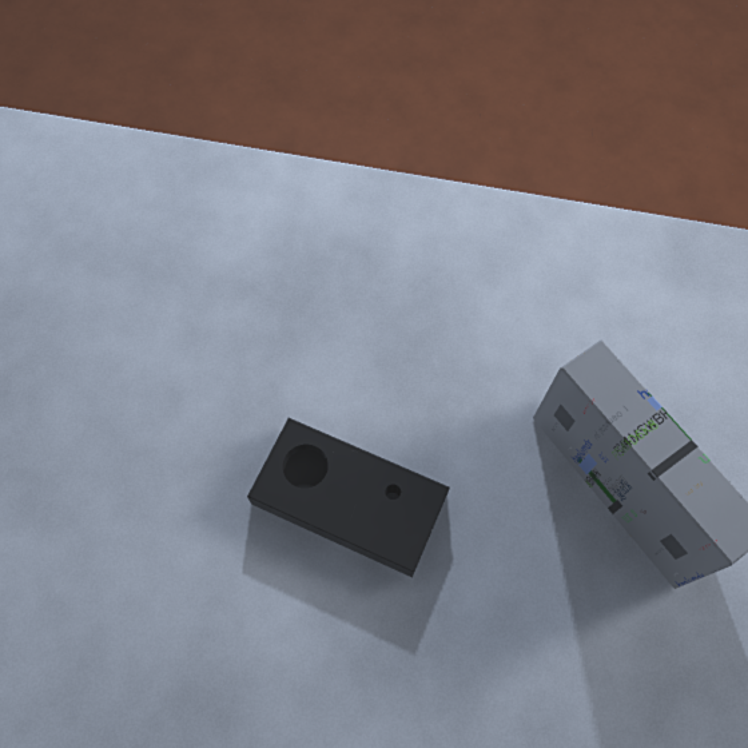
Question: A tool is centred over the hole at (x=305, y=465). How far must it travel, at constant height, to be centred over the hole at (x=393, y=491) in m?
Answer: 0.038

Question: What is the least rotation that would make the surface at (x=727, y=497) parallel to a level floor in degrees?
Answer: 0

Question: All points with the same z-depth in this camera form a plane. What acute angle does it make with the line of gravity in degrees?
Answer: 67

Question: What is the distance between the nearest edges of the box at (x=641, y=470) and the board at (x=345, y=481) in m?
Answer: 0.052

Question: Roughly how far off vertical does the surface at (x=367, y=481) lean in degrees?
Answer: 90

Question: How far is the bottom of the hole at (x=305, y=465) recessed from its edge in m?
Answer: 0.008

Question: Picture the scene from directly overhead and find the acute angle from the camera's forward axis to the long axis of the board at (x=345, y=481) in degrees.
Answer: 66

